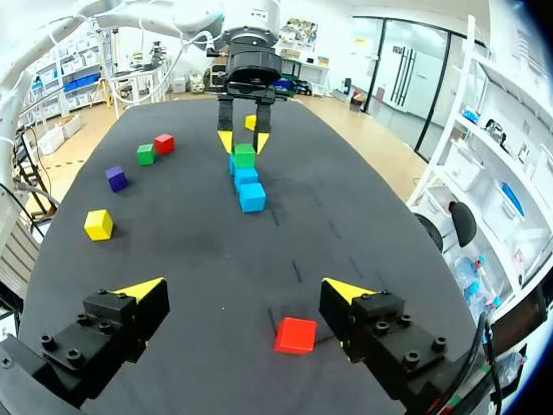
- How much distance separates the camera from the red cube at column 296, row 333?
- 164 mm.
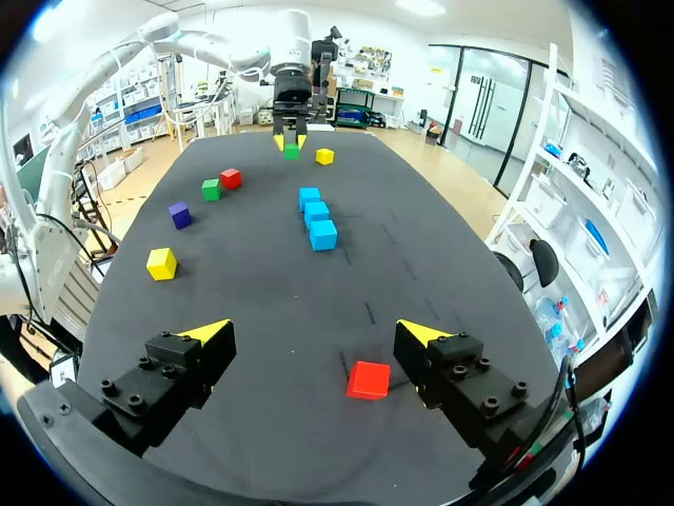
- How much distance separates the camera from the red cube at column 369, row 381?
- 158 mm.
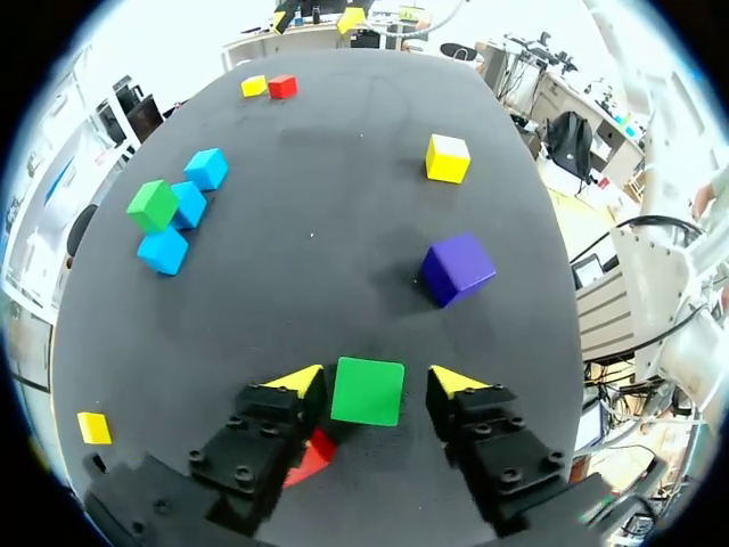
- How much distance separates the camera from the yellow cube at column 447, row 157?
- 168 mm.
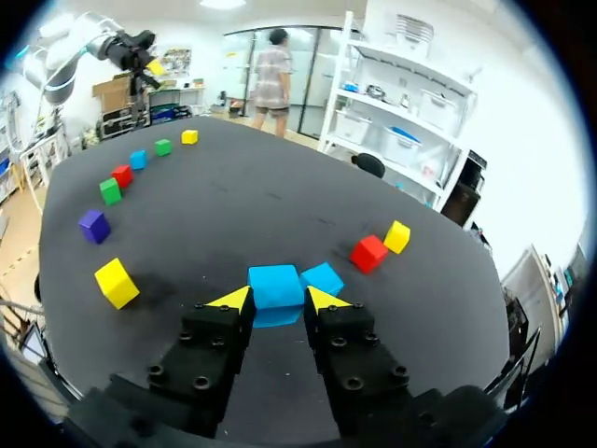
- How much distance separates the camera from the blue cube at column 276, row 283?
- 111 mm.
